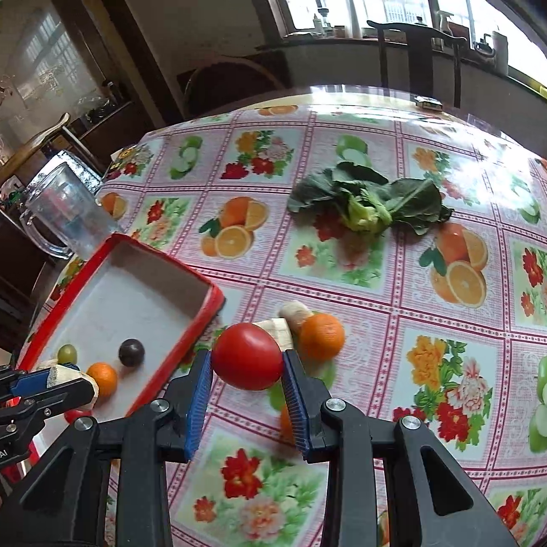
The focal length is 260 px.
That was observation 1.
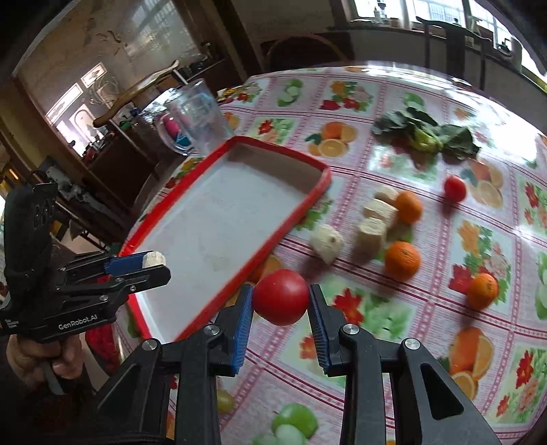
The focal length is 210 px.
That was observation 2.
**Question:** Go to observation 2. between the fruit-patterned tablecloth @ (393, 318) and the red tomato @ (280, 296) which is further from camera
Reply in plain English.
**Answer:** Comparing how far the fruit-patterned tablecloth @ (393, 318) and the red tomato @ (280, 296) are from the camera, the farther is the fruit-patterned tablecloth.

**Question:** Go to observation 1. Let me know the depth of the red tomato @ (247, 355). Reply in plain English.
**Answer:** The camera depth at the red tomato @ (247, 355) is 10.8 centimetres.

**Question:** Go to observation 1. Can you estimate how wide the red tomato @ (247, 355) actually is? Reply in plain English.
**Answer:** A grasp on the red tomato @ (247, 355) requires a jaw opening of about 3.3 centimetres.

